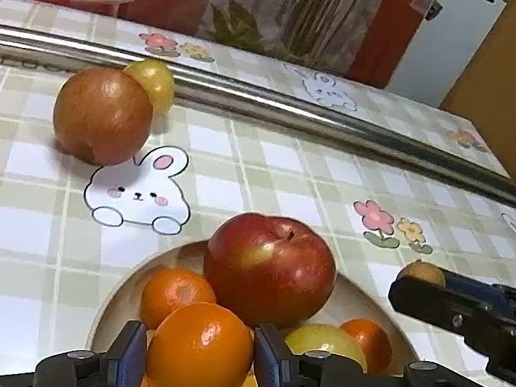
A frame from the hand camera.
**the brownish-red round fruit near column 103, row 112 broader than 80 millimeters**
no

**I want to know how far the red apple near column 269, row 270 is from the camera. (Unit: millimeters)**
about 227 millimeters

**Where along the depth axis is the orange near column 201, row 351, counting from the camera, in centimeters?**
about 13.0 centimeters

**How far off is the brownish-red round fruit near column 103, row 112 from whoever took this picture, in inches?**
about 11.3 inches

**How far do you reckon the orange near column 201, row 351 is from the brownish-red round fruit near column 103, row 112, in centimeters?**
about 19.6 centimeters

